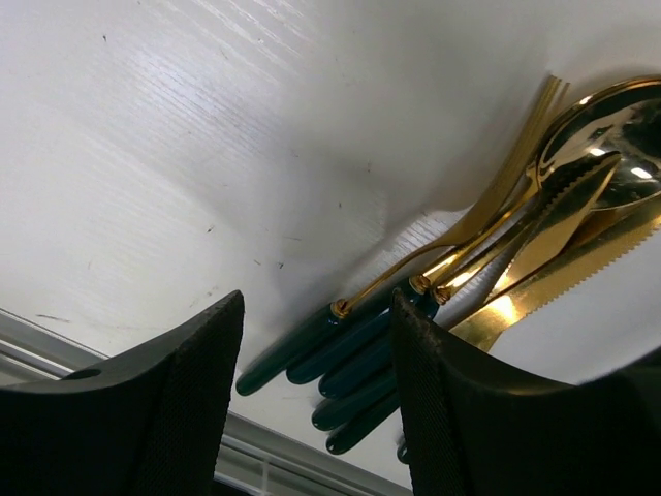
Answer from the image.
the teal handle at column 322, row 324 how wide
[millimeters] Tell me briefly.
Best guess: 12 millimetres.
